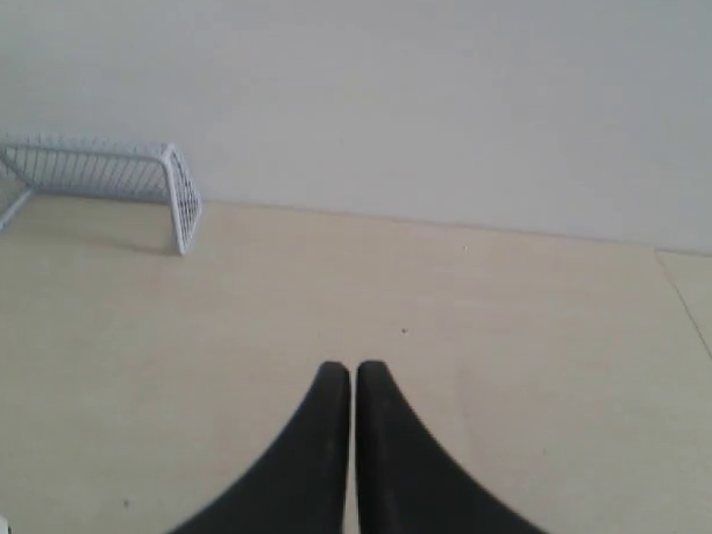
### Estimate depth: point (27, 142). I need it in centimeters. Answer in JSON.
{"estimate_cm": 50.4}

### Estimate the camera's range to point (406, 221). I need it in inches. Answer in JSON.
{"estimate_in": 26.1}

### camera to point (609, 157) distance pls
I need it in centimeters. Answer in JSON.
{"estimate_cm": 58.7}

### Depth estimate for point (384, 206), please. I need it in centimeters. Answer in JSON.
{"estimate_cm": 65.0}

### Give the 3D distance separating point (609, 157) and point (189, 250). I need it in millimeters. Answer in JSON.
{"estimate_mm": 443}

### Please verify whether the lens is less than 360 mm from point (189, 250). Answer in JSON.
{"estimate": false}

